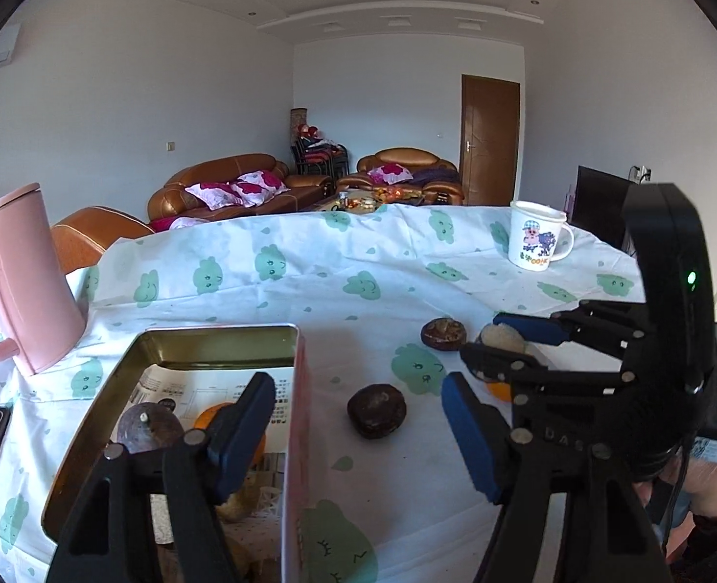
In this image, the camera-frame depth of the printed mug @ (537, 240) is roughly 39.7 centimetres.
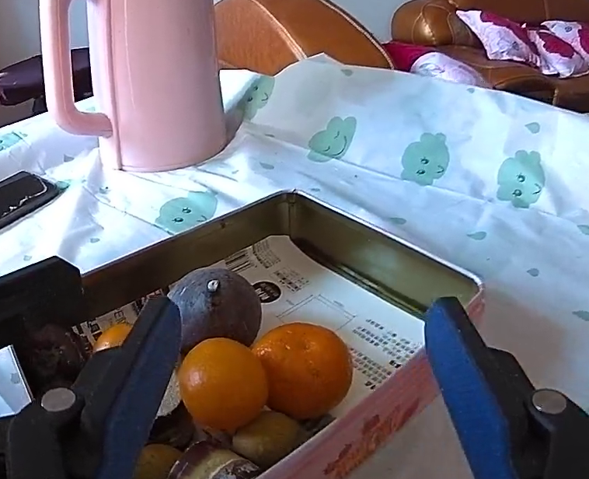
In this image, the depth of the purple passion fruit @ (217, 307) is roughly 21.7 centimetres.
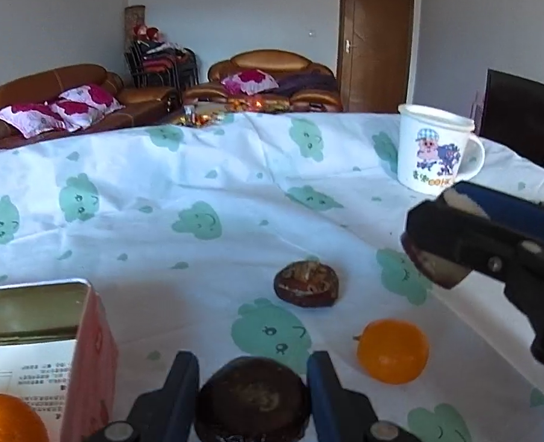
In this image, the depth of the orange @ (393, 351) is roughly 17.0 centimetres.
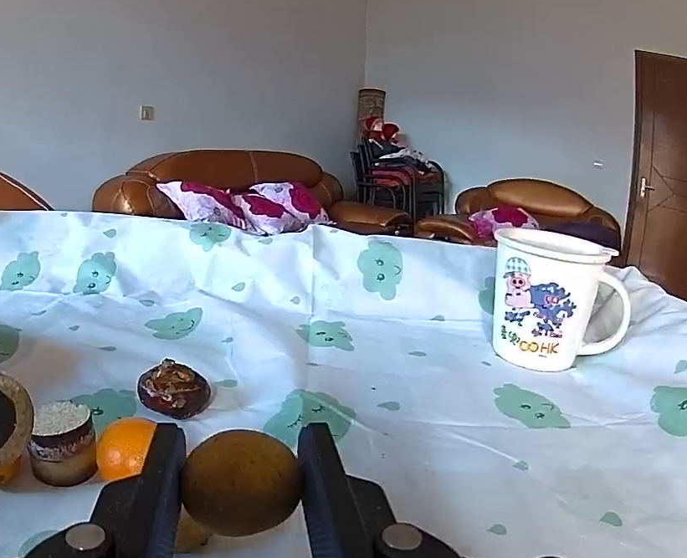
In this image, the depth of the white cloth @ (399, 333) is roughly 43.2 centimetres.
